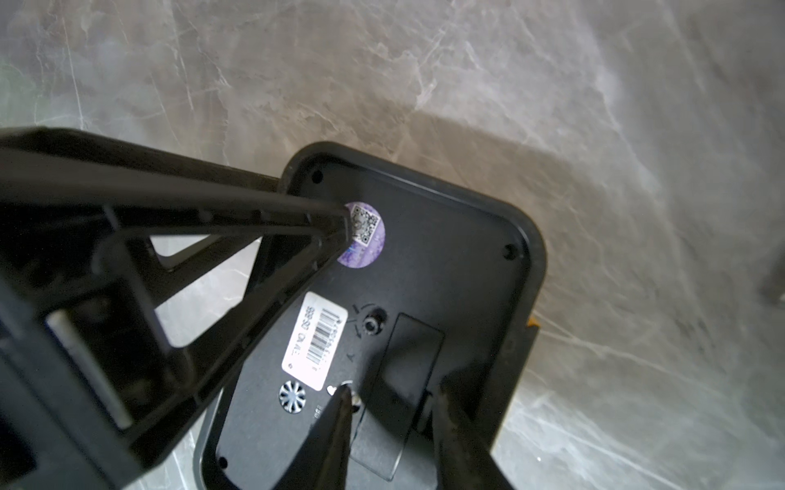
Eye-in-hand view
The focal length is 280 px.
Verify: TCP axis passes within 14 millimeters of the paper barcode label at (323,317).
no
Along the approach vector, what's the offset from the TCP to the paper barcode label at (323,317) in millimeters?
20
Tell me the along-axis distance from the gripper's tips to the round purple sticker. Give it in millimeters.
29
To line the hand up with the round purple sticker, how far left or right, and how far up or down in millimeters?
left by 10, up by 41
